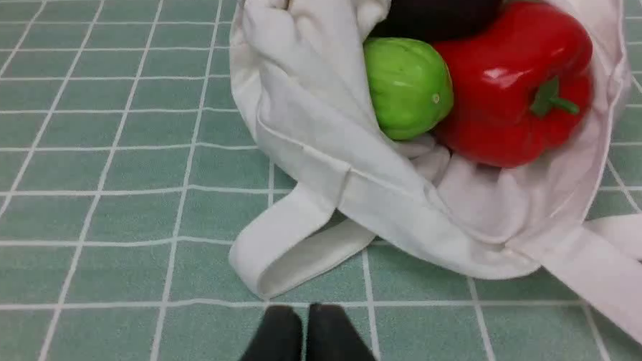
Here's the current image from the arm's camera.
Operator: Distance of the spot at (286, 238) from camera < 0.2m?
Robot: no
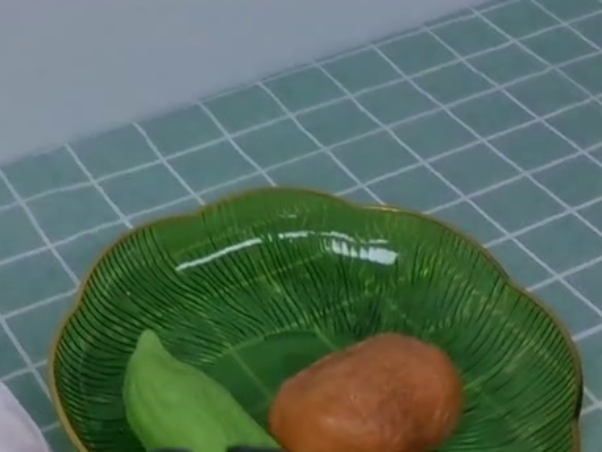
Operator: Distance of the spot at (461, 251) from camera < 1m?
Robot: yes
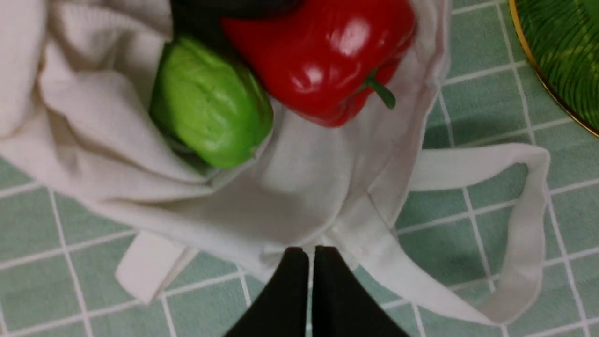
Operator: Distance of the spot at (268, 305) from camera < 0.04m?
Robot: no
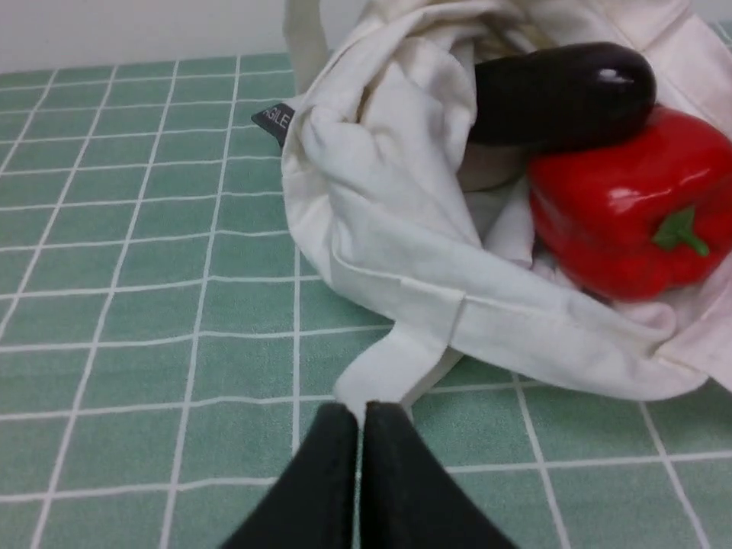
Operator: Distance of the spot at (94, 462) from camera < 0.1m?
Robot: no
